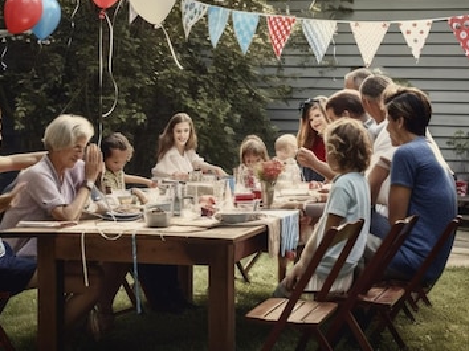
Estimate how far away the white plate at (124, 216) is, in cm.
497.3
